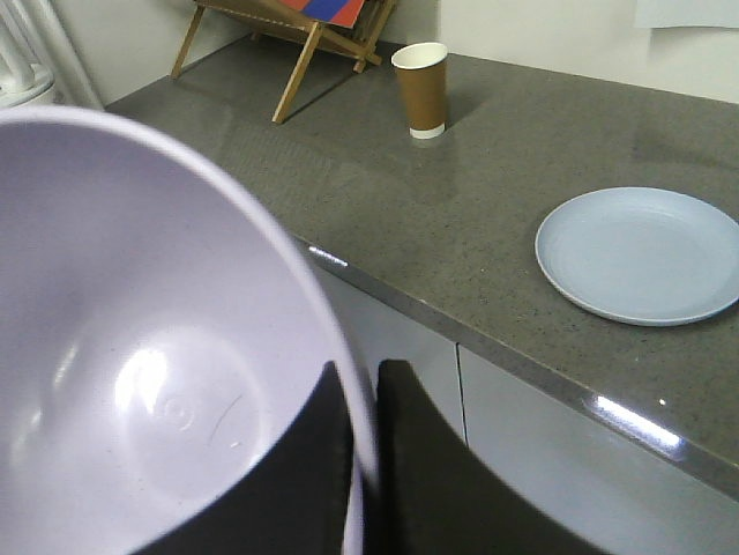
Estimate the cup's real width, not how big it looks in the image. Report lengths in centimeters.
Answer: ~6.9 cm
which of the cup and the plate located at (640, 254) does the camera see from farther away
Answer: the cup
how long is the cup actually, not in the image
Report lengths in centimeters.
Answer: ~14.7 cm
